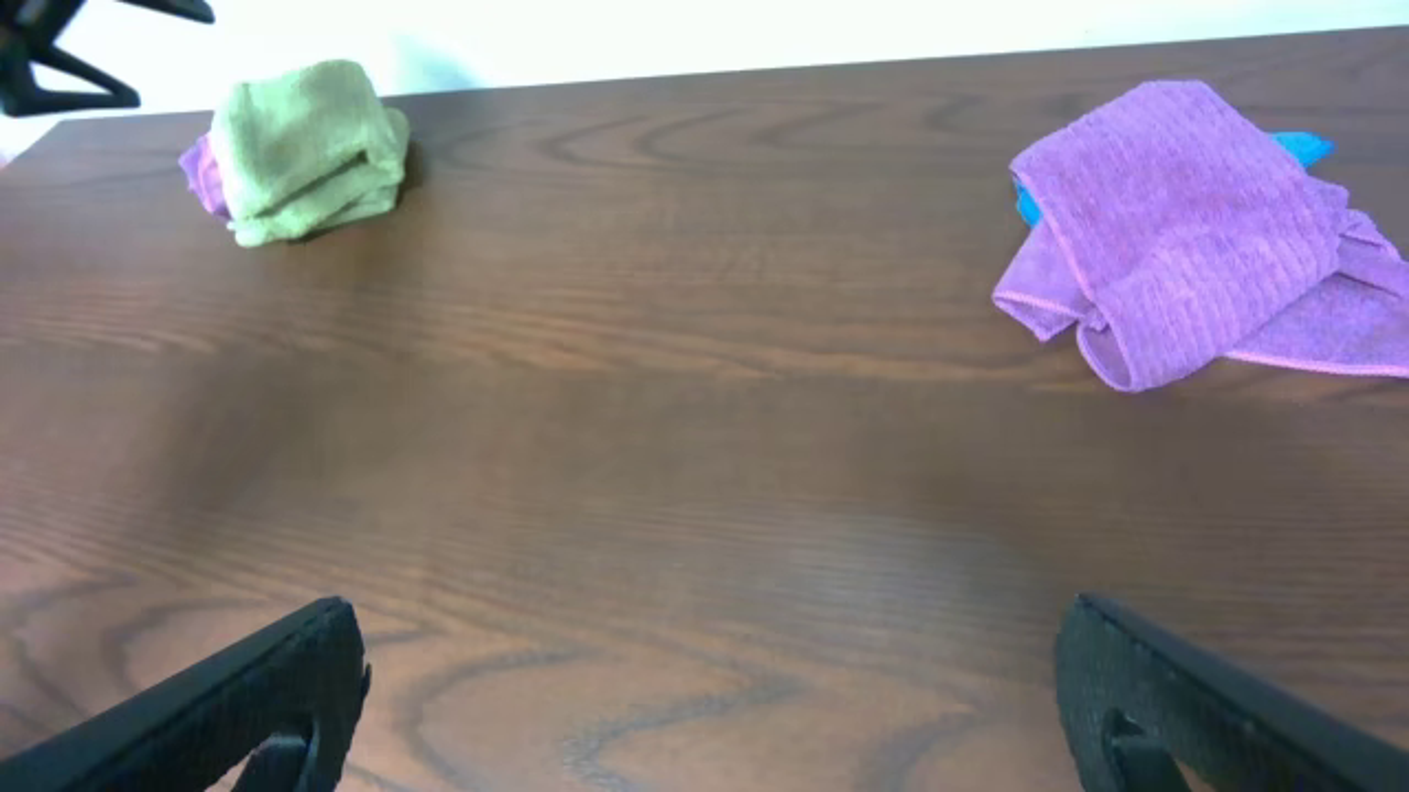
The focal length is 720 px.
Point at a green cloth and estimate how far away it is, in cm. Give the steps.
Location: (311, 141)
Edges: (220, 173), (408, 125)
Span in the image = sqrt((408 - 220)^2 + (173 - 125)^2) = 194 px
Real span ≈ 16.1 cm
Distance = focal length * real span / span in the image = 720 * 16.1 / 194 = 59.8 cm
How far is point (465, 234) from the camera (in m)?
0.585
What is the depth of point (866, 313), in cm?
45.6
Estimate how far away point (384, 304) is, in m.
0.552
